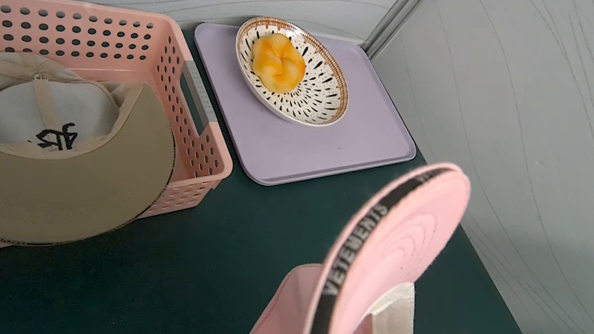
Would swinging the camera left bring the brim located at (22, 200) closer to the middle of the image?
Yes.
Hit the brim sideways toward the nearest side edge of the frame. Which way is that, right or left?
Left.
